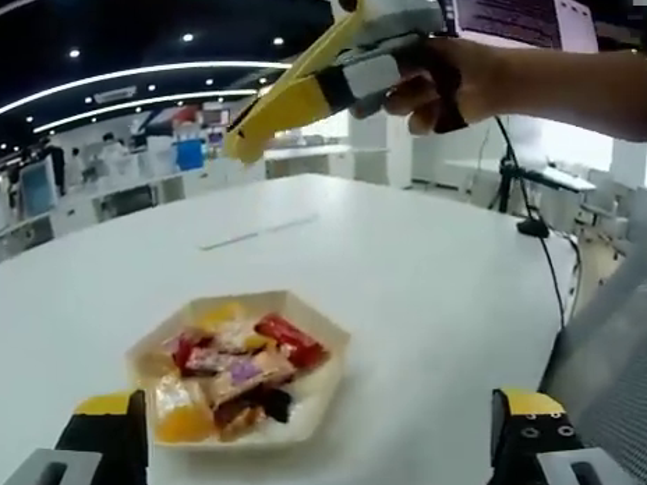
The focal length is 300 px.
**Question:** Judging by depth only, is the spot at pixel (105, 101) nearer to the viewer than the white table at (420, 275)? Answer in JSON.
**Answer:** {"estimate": false}

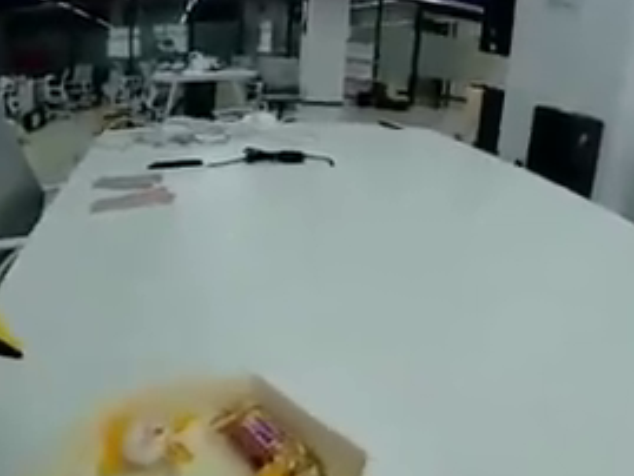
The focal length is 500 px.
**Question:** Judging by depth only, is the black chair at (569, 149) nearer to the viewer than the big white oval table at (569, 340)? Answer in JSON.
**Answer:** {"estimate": false}

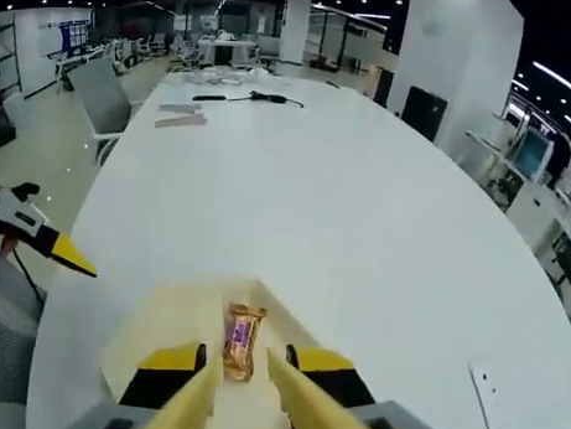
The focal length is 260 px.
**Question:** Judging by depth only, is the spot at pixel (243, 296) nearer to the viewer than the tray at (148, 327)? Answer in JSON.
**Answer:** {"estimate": false}

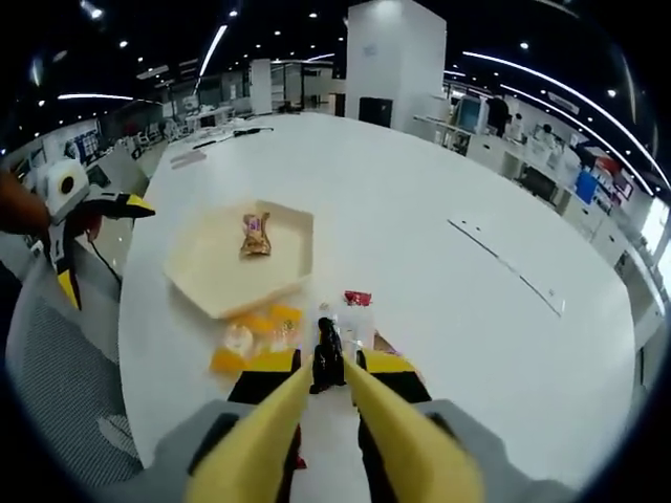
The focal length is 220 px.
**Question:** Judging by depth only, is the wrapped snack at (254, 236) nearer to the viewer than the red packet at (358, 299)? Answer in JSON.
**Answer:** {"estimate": false}

